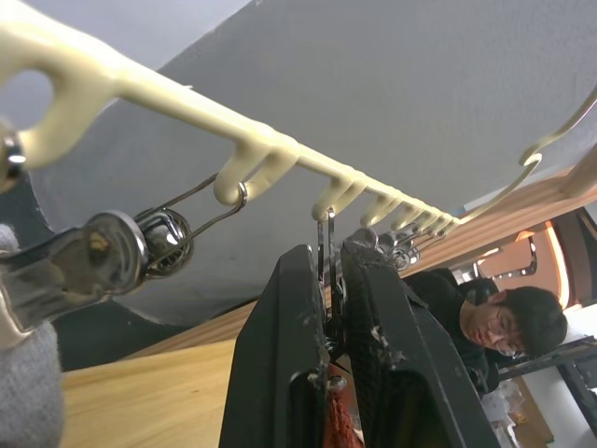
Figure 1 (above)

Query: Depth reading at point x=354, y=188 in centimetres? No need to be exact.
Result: 11cm.
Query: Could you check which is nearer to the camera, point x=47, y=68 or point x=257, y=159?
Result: Point x=47, y=68.
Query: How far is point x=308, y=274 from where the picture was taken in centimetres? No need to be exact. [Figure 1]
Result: 8cm.
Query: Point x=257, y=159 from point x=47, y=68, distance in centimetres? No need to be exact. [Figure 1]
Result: 4cm.
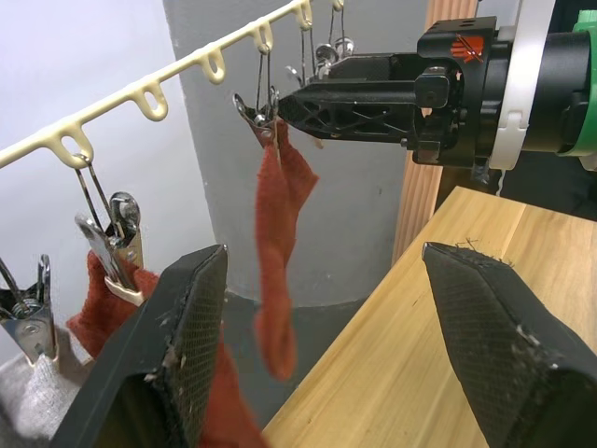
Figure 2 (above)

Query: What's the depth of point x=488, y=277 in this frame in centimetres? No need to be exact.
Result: 7cm.
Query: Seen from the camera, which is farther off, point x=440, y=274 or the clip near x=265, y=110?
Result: The clip near x=265, y=110.
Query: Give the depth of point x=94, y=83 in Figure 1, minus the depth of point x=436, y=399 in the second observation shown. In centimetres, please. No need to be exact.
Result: -22cm.
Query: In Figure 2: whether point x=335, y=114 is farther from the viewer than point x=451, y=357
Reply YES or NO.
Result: YES.
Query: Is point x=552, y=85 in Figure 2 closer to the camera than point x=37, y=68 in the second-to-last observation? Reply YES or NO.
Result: NO.
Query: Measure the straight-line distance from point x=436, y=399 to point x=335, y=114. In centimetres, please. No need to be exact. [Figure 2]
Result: 24cm.
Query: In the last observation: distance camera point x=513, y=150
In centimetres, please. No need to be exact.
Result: 14cm.
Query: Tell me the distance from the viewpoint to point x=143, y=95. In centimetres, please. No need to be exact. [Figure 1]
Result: 7cm.
